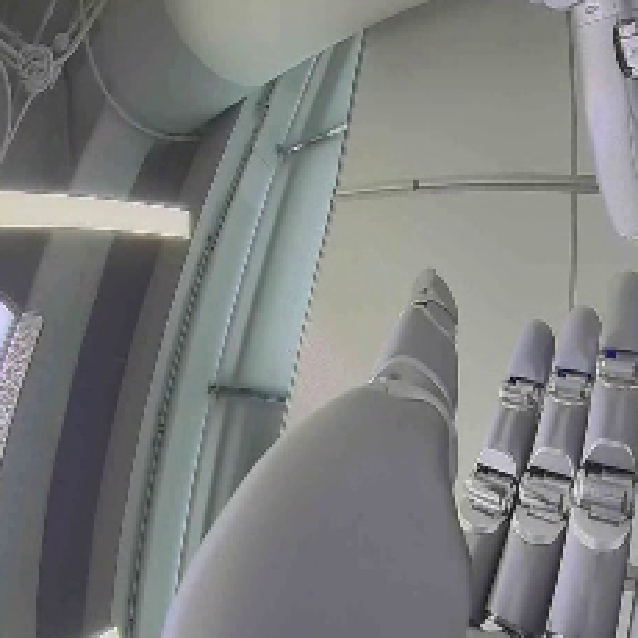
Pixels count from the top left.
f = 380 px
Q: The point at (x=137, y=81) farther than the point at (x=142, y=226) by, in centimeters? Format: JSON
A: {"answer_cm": 25}
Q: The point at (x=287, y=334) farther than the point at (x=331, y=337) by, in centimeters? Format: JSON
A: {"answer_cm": 61}
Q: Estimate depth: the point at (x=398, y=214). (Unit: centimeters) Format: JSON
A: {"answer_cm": 119}
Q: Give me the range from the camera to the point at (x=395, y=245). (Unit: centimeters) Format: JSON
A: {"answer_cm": 117}
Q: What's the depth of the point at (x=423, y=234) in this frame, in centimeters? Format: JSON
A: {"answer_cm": 112}
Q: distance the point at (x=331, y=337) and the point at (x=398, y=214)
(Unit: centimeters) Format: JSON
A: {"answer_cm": 38}
